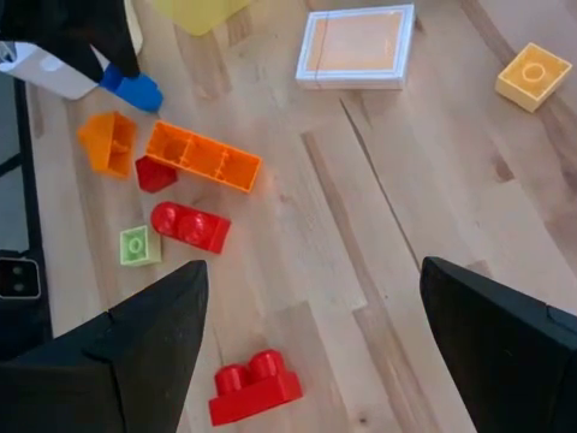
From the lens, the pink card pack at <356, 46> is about 32.2 cm away.
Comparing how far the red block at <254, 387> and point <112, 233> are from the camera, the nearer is the red block at <254, 387>.
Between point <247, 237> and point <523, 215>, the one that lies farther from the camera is point <247, 237>.
